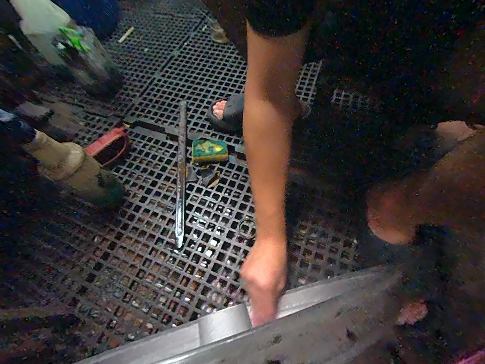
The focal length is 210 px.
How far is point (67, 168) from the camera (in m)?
0.42
